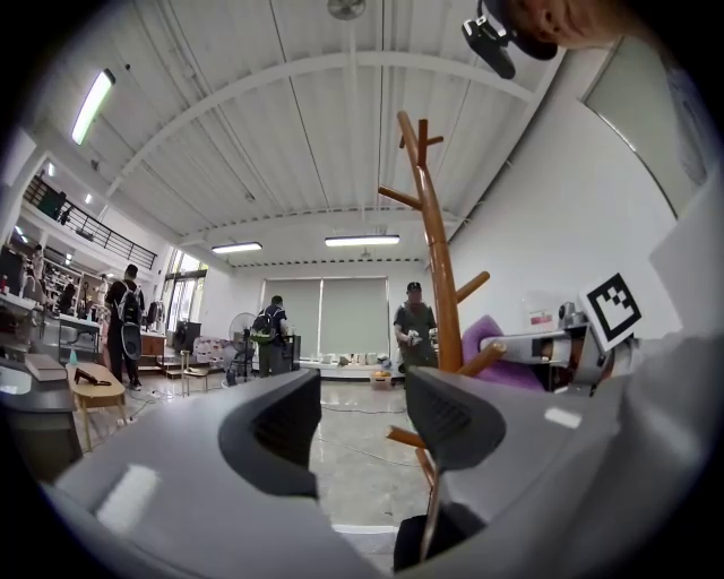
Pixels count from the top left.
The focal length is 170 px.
Does the camera see the point at column 325, row 330 at a greater distance than the pole at column 436, row 273? Return JSON. -> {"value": true}
The point at column 324, row 173 vs the point at column 279, row 209, which is nearer the lens? Return JSON. -> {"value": "point at column 324, row 173"}
What depth does the camera see the point at column 500, row 175 at? I need it in meters. Return JSON. -> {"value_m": 1.48}
I need to know if the point at column 376, row 382 is closer than 2 m to the camera. Return JSON. -> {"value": false}
